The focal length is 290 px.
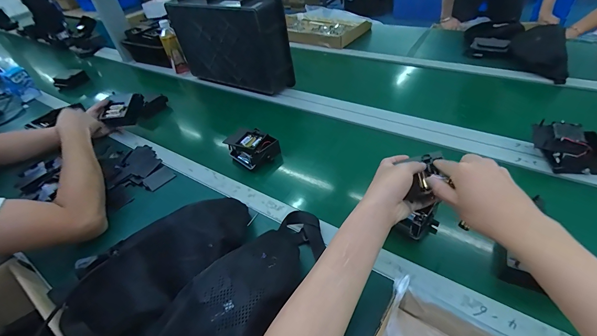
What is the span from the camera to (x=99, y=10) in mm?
1514

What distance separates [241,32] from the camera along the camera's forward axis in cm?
80.1

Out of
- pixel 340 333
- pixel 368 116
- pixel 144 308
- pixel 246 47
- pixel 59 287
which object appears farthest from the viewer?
pixel 246 47

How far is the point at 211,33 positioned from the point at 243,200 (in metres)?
0.58

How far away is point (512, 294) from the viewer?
427 mm

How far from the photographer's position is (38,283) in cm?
54.9

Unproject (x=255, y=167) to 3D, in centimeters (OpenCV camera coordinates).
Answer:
(-9.7, -0.3, 66.9)

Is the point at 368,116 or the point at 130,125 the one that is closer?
the point at 368,116

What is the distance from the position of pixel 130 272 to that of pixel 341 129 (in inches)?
38.04

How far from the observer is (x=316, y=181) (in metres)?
1.33

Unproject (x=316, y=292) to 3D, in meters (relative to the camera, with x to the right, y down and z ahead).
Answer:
(0.022, 0.149, 0.358)

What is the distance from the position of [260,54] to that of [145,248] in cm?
57.7

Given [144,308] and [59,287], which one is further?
[59,287]

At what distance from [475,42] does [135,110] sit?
108.2 centimetres

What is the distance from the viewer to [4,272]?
1.750ft

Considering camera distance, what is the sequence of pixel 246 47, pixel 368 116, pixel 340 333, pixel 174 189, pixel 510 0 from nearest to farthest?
pixel 340 333 < pixel 174 189 < pixel 368 116 < pixel 246 47 < pixel 510 0

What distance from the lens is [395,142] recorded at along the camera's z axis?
120.6cm

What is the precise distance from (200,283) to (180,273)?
83 millimetres

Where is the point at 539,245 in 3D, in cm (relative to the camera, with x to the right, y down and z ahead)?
(24.9, 8.0, 29.8)

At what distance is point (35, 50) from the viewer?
6.777 feet

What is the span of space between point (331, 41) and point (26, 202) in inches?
39.67

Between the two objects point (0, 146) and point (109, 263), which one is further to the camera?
point (0, 146)

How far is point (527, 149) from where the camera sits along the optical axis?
604mm
